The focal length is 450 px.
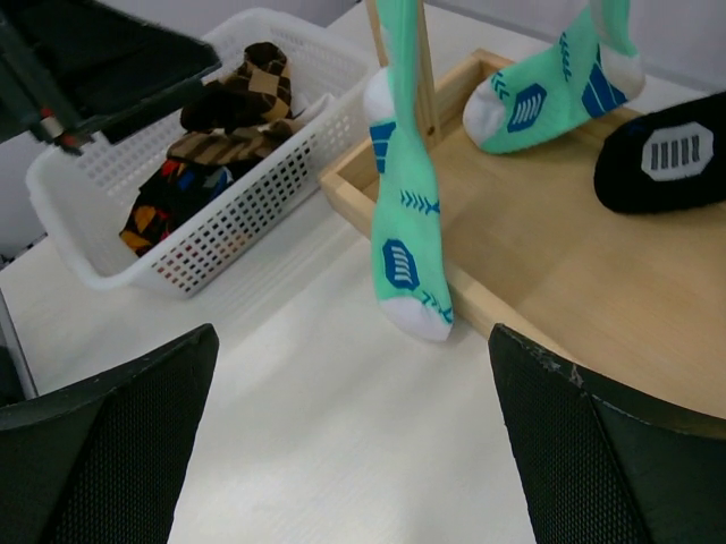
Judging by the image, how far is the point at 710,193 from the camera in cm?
34.0

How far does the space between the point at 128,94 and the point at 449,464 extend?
0.311 m

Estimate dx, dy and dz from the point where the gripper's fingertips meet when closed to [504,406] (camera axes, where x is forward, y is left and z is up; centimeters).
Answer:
(-1.2, -4.7, -2.0)

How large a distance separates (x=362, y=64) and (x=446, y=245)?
0.200m

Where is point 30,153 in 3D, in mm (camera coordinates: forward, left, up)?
(587, 445, 163)

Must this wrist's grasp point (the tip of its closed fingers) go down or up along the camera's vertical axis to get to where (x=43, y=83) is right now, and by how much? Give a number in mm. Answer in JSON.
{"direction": "up", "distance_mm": 105}

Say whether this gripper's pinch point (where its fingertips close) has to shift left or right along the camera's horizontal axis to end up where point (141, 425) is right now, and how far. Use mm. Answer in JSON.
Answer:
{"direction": "left", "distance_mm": 45}

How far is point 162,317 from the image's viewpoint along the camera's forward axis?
46.8 centimetres

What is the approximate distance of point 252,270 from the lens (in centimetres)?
47.1

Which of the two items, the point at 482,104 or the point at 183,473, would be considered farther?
the point at 482,104

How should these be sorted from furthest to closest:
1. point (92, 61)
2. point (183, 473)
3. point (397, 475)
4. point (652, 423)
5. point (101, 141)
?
point (101, 141), point (397, 475), point (92, 61), point (183, 473), point (652, 423)

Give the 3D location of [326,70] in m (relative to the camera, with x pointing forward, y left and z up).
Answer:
(0.500, 0.042, 0.232)

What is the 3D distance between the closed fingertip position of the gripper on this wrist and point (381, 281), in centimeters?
24.0

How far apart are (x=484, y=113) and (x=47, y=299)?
0.551 m

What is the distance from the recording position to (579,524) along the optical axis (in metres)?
0.092

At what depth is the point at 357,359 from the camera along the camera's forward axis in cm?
38.8

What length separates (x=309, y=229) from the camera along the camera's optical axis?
1.576 ft

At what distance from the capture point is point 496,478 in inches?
12.38

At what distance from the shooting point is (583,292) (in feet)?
1.196

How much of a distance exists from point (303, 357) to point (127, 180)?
345mm

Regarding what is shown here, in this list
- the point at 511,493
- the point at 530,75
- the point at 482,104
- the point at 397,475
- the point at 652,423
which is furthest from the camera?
the point at 482,104

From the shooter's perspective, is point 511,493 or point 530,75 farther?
point 530,75

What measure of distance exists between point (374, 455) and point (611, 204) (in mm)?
296

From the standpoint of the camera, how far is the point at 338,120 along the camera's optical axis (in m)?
0.421

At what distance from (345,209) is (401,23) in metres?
0.225

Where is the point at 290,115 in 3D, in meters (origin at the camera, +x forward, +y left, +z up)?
(0.537, 0.087, 0.195)

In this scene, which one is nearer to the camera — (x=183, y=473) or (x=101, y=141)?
(x=183, y=473)
